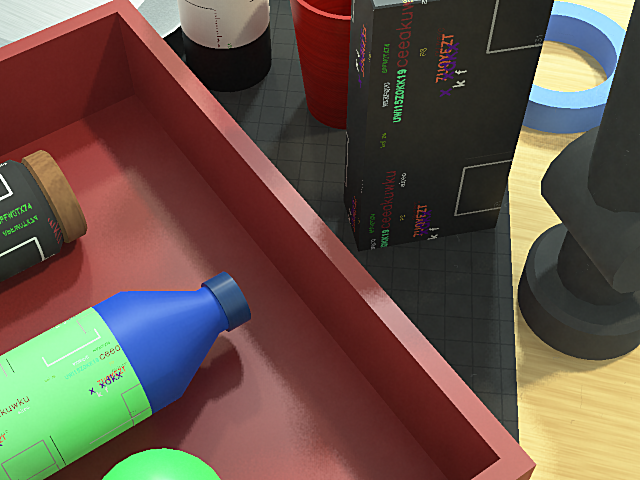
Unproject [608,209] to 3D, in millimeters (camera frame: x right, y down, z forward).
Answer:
(138, -15, 448)

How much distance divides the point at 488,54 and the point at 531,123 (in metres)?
0.180

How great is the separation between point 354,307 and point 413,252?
103 mm

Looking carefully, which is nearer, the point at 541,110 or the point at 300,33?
the point at 300,33

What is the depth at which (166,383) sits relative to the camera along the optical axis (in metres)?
0.467

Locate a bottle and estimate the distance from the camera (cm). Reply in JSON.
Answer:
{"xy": [106, 372], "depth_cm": 45.2}

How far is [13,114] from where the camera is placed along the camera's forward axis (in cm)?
59.2

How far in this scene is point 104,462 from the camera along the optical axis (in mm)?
487

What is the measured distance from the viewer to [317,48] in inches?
22.34

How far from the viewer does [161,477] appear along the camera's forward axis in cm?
41.4

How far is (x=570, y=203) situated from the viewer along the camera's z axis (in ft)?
1.532

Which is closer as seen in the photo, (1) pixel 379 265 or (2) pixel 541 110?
(1) pixel 379 265

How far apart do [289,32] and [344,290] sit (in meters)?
0.273

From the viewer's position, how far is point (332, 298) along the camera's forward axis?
50.0 centimetres

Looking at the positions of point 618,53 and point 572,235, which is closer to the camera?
point 572,235

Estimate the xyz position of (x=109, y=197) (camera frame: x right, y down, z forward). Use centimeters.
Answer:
(-13.2, -2.7, 59.0)

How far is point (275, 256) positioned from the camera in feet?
1.802

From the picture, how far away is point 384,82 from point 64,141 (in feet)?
0.839
